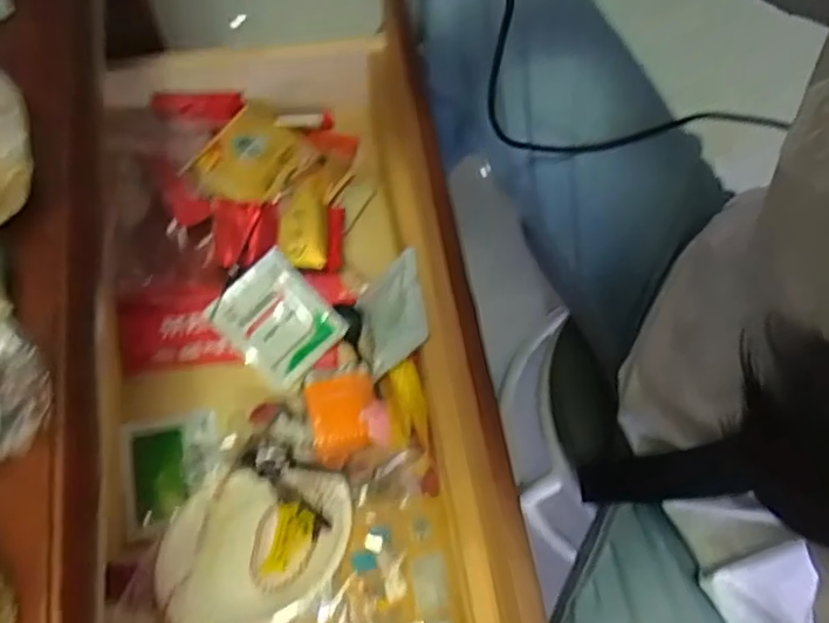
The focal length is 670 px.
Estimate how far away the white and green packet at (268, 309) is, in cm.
52.4
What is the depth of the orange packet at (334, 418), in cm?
49.6
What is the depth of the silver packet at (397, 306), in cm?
50.4
